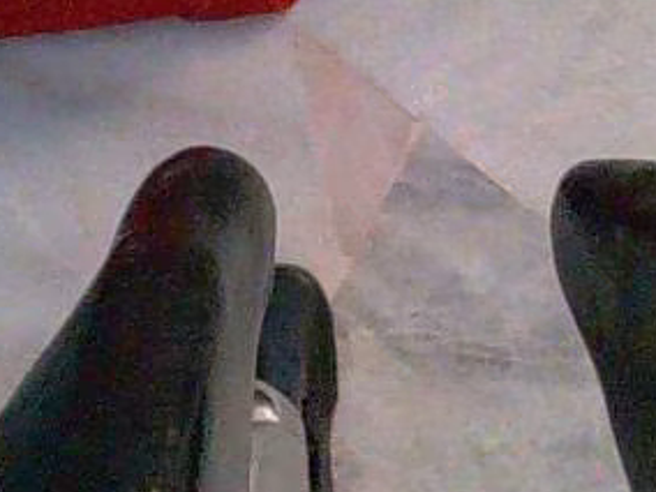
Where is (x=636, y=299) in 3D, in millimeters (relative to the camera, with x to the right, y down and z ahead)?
(28, 5, 86)

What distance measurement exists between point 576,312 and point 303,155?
54.0cm

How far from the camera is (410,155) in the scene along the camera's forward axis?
2.095ft

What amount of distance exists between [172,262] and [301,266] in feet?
1.859

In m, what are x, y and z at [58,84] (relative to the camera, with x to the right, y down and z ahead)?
(-0.188, -0.113, 0.636)

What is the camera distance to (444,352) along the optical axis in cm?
63.6

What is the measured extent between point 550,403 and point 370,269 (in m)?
0.147

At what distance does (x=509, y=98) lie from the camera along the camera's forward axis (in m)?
0.638

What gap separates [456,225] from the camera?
25.10 inches

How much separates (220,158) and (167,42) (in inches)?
22.23

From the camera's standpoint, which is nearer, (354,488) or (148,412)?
(148,412)

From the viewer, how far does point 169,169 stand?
0.094m

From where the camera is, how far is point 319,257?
64.2 centimetres

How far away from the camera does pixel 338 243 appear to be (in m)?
0.640

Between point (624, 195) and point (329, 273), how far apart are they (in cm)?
55.2

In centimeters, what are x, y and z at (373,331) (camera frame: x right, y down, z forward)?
(3.0, 5.6, 63.8)

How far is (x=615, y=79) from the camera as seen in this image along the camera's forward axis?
636 mm

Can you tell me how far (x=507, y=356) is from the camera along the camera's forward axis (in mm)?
635

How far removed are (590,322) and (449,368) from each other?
0.543 meters
